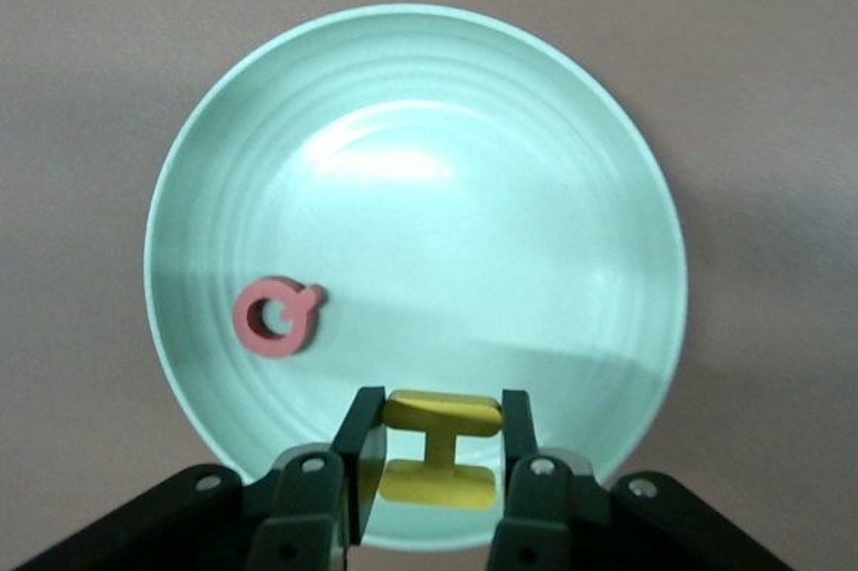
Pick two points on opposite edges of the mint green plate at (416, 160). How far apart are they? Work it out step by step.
Actual size ≈ 19.5 cm
Opposite edges: (145, 242), (681, 240)
Apparent size = √((681 − 145)² + (242 − 240)²) = 536 px
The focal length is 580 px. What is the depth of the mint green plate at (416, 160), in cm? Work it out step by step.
Depth = focal length × actual size / apparent size = 580 × 19.5 / 536 = 21.1 cm
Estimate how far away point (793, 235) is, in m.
0.215
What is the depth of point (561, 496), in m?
0.108
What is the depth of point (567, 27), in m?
0.217
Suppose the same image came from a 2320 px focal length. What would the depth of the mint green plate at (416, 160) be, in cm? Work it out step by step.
Depth = focal length × actual size / apparent size = 2320 × 19.5 / 536 = 84.4 cm
